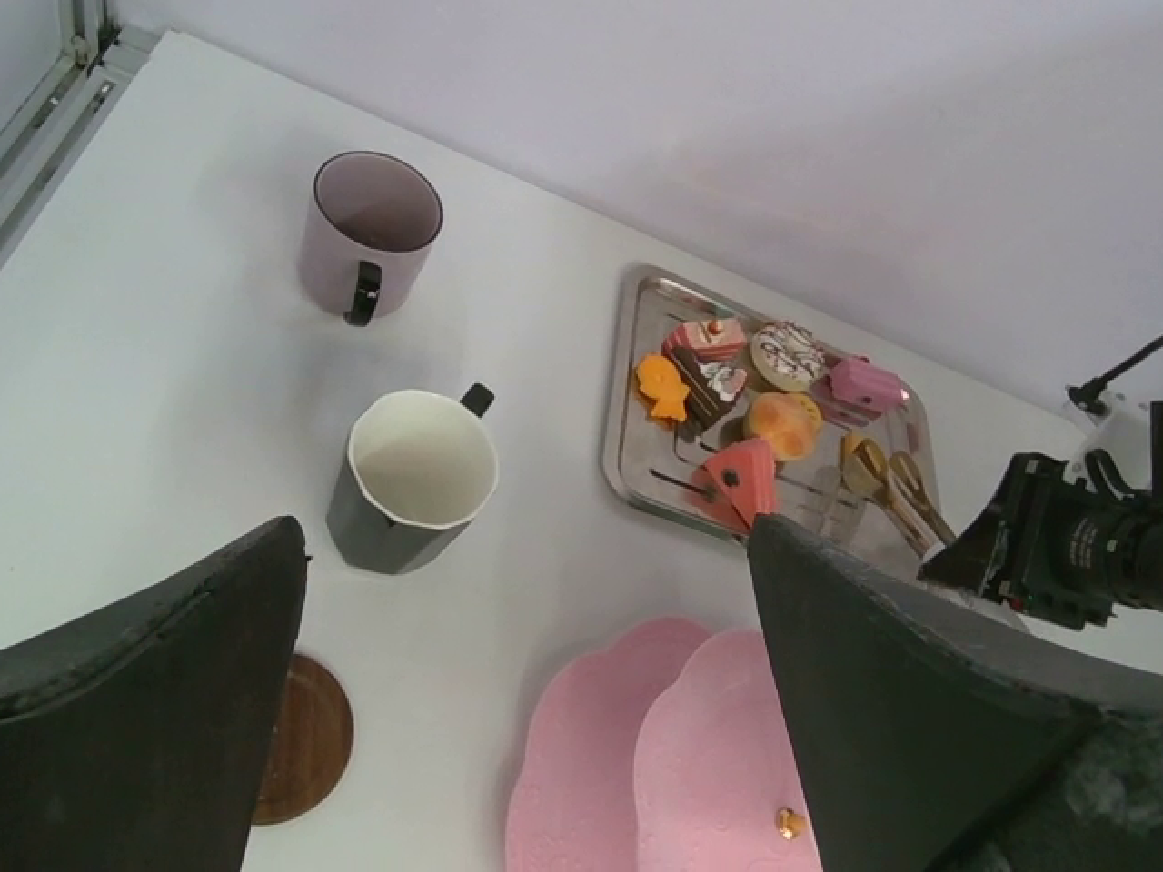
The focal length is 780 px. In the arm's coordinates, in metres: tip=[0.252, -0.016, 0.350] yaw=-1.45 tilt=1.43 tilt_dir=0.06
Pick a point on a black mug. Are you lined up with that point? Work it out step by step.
Black mug: pixel (417, 482)
Spot straight below the gripper: (286, 774)
Offset right in the picture ≈ 0.050 m
Offset up in the picture ≈ 0.169 m
Picture right, in the arm's axes = (cos(yaw), sin(yaw)) = (cos(-1.45), sin(-1.45)) = (0.121, -0.993)
Picture up, in the arm's axes = (-sin(yaw), cos(yaw)) = (0.993, 0.121)
Move = offset right × picture right + offset up × picture up = 0.050 × (0.121, -0.993) + 0.169 × (0.993, 0.121) = (0.174, -0.029) m
New position = tip + move = (0.252, -0.016) + (0.174, -0.029) = (0.426, -0.045) m
Distance to move = √(0.174² + (-0.029)²) = 0.176 m
Lined up (within 0.02 m)? 0.176 ≥ 0.02, so no
